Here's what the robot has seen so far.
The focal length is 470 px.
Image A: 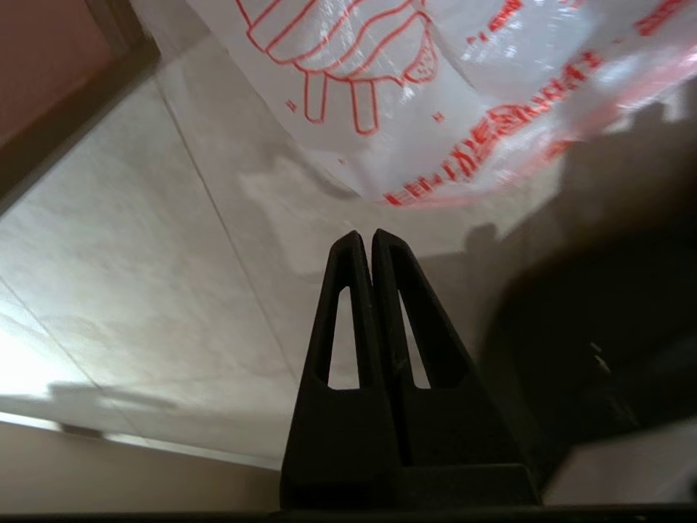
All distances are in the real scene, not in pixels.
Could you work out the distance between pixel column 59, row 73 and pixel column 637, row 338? around 414mm
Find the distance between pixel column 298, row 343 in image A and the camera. around 612mm
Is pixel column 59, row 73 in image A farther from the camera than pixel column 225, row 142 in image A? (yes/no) no
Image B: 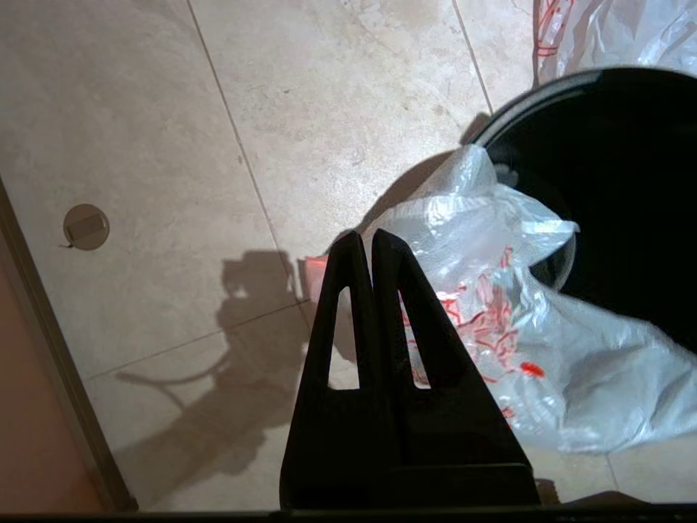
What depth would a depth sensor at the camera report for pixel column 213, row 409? around 606mm
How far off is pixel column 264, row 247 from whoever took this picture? around 595mm
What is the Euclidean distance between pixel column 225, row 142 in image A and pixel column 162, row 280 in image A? around 205mm
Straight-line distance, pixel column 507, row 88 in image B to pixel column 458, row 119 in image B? around 70mm
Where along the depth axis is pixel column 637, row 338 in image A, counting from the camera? around 321mm
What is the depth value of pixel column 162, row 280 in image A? around 549mm
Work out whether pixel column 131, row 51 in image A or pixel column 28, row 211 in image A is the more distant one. pixel column 28, row 211 in image A
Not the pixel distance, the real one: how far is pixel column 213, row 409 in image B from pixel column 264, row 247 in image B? around 222mm
